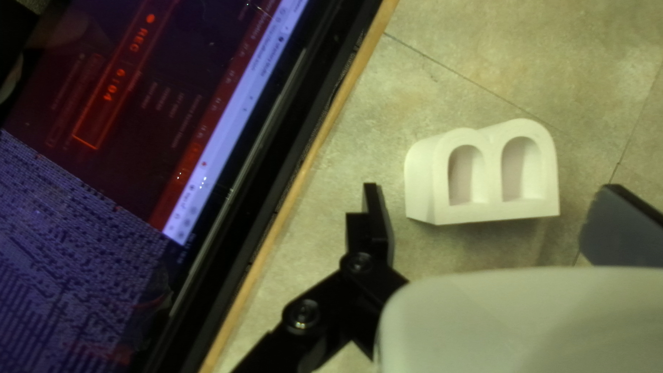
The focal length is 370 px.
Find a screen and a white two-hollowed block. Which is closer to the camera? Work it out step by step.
Screen: pixel (138, 103), depth ~ 21.3 cm
White two-hollowed block: pixel (428, 180), depth ~ 17.7 cm
Depths: 17.7 < 21.3
Closer to the camera: white two-hollowed block
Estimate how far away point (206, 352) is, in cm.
19.8
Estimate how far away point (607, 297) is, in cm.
7.5
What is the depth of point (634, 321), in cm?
7.0
